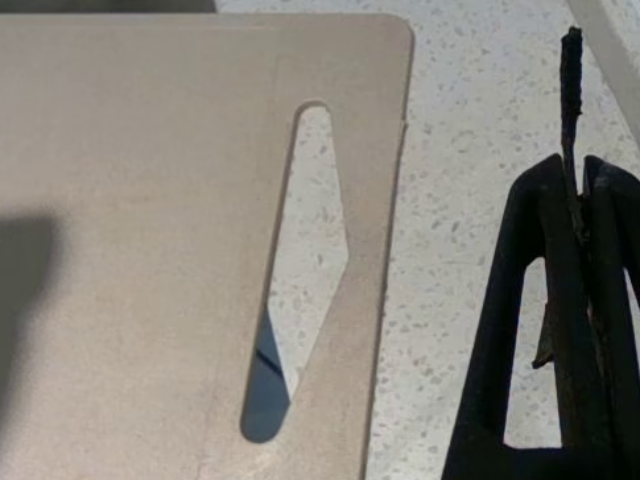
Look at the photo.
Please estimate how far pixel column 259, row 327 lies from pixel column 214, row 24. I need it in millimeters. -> 174 mm
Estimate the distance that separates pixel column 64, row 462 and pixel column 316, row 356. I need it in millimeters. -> 109 mm
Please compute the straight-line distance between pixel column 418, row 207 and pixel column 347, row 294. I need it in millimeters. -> 54 mm
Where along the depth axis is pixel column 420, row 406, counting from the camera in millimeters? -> 365 mm
